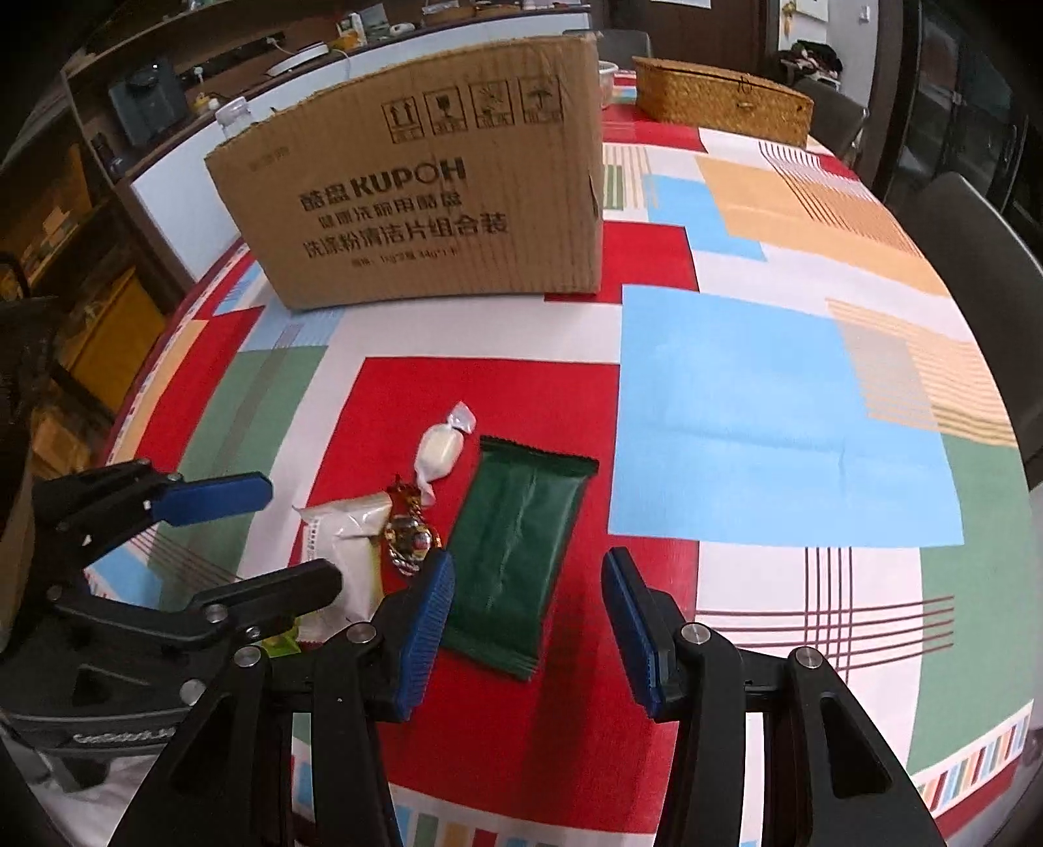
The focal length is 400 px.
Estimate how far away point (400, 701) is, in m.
0.063
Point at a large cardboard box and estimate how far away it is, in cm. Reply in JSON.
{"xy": [450, 172], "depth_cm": 15.7}
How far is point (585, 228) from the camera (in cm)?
17.9
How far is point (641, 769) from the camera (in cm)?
11.1
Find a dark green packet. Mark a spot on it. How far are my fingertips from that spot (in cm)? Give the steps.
Where the fingertips would meet: at (530, 559), depth ≈ 12.9 cm
Dark green packet: at (515, 522), depth ≈ 15.7 cm
Ahead = object depth - fingertip depth = 15.7 - 12.9 = 2.8 cm
Right of the fingertips ≈ -0.6 cm
Down from the fingertips ≈ -0.8 cm
Distance = sqrt(ahead^2 + right^2 + down^2) = sqrt(2.8^2 + (-0.6)^2 + (-0.8)^2) = 3.0 cm
